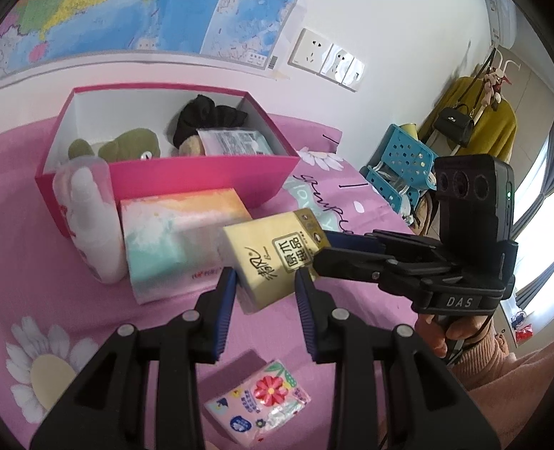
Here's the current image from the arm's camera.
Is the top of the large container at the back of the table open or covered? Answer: Open
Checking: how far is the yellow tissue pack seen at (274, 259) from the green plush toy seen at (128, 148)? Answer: roughly 21.0 cm
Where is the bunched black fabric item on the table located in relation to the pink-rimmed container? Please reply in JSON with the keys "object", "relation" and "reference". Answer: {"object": "bunched black fabric item", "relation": "in", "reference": "pink-rimmed container"}
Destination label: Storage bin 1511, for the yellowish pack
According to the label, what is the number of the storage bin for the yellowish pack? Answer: The storage bin number is 1511.
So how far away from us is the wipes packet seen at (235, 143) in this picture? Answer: roughly 26.1 cm
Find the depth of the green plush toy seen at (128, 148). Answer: roughly 19.7 cm
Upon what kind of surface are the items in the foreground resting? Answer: A pink floral tablecloth
